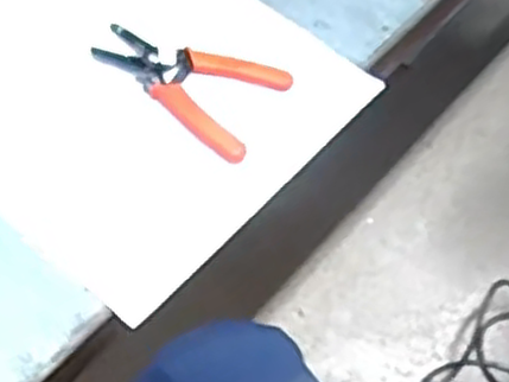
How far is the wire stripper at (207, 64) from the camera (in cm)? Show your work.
Edge pixels: (90, 49), (246, 153)
Actual size ~ 14.5 cm
Size in the image = sqrt((246 - 90)**2 + (153 - 49)**2) = 187 px
Focal length ~ 870 px
Depth = focal length * actual size / size in the image = 870 * 14.5 / 187 = 67.5 cm
